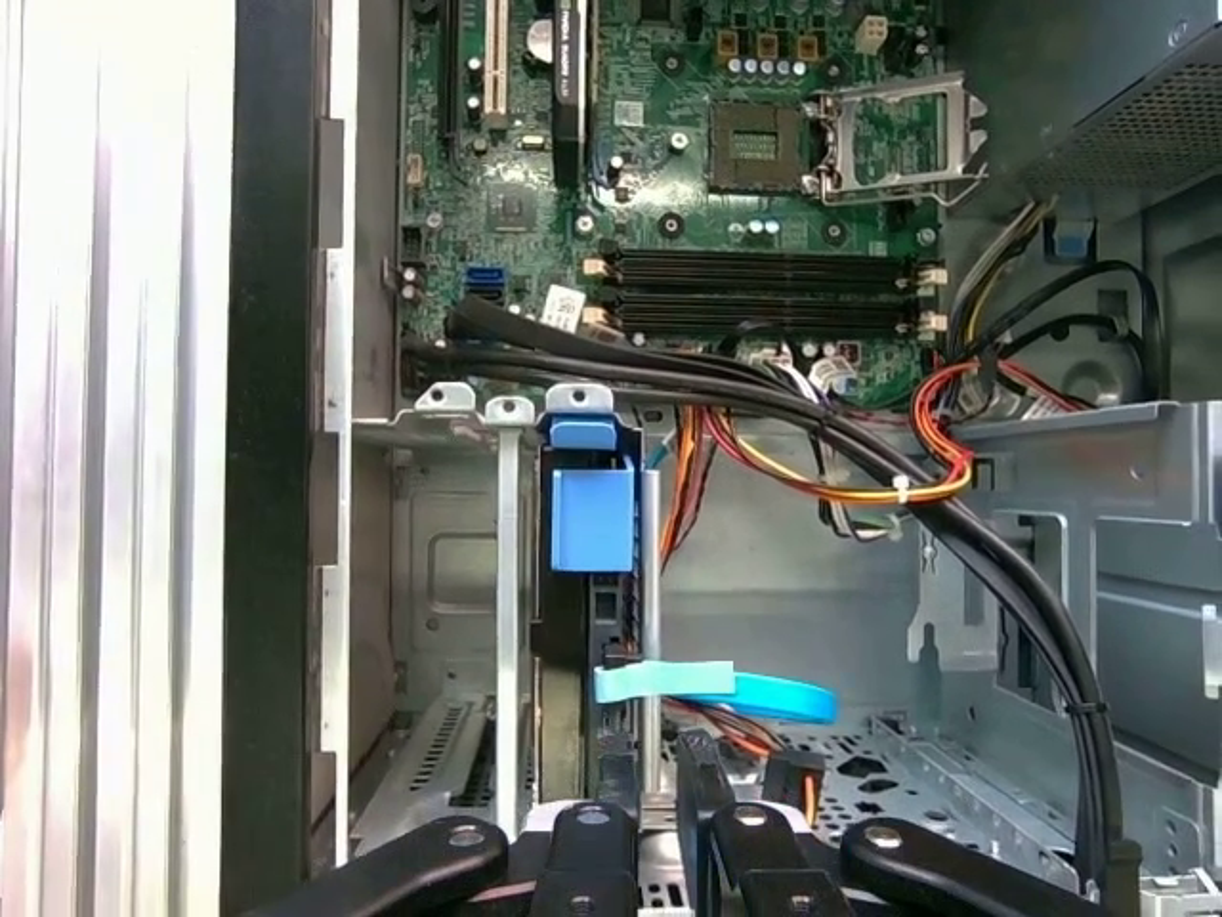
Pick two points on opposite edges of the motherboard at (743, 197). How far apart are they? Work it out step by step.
Actual size ≈ 24.3 cm
Edge pixels: (402, 188), (937, 203)
Apparent size = √((937 − 402)² + (203 − 188)²) = 535 px
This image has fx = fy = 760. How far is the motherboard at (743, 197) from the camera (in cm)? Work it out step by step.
Distance = focal length × actual size ÷ apparent size = 760 × 24.3 ÷ 535 = 34.5 cm
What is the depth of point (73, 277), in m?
0.339
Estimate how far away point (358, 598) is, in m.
0.278
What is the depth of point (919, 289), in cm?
33.6
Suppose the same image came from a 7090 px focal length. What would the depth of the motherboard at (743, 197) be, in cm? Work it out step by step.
Distance = focal length × actual size ÷ apparent size = 7090 × 24.3 ÷ 535 = 322.0 cm
